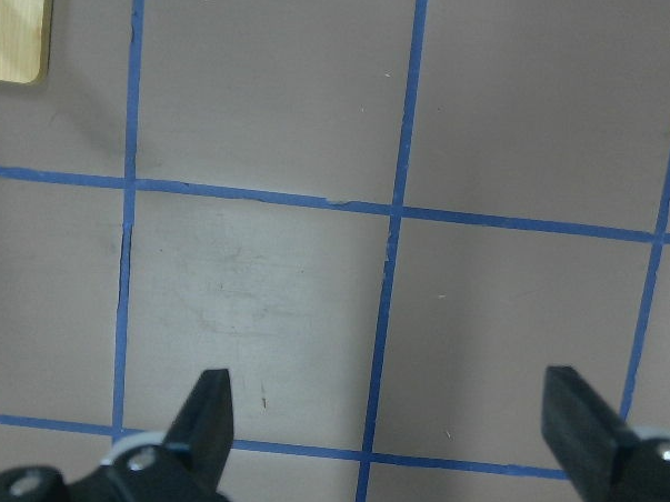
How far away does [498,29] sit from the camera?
1.476ft

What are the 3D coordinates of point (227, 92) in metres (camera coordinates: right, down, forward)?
(-0.095, -0.140, 0.458)

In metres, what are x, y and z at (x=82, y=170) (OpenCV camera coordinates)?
(-0.226, -0.072, 0.465)

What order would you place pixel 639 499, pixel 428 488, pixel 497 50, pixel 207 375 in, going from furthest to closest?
1. pixel 428 488
2. pixel 497 50
3. pixel 207 375
4. pixel 639 499

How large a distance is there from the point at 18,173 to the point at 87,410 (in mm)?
227

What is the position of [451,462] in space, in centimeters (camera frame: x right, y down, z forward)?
(11.2, 20.3, 49.0)

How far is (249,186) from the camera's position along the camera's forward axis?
46.5cm

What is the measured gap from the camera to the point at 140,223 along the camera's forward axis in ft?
1.540

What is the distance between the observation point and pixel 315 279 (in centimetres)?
47.3

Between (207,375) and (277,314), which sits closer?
(207,375)

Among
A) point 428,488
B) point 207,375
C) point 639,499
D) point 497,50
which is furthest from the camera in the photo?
point 428,488

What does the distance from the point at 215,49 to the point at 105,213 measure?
176mm

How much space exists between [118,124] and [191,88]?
0.240 ft

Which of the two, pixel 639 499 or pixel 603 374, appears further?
pixel 603 374

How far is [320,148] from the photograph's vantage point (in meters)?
0.461

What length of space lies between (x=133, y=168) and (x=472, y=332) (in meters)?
0.343

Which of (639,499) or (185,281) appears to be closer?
(639,499)

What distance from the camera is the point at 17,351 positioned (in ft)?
1.584

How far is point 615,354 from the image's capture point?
475mm

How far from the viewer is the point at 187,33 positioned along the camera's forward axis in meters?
0.453

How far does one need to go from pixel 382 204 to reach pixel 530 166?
5.38 inches

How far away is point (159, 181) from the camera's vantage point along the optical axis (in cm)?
46.6

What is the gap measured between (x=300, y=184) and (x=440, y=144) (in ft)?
0.427
